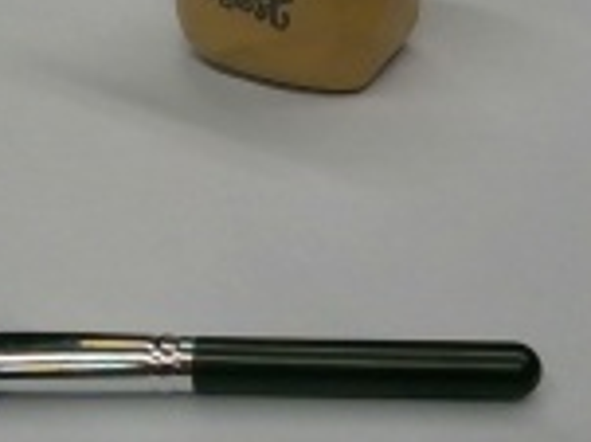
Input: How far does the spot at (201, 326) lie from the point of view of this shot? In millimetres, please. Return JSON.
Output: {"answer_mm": 204}
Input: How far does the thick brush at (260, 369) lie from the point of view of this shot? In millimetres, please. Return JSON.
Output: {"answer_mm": 180}
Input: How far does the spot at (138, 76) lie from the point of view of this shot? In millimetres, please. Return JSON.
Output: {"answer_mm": 300}
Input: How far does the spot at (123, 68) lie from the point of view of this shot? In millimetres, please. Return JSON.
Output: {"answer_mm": 304}
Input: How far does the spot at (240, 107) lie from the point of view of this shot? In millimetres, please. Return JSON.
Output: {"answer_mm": 281}
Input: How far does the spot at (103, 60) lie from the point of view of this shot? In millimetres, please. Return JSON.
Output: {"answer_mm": 309}
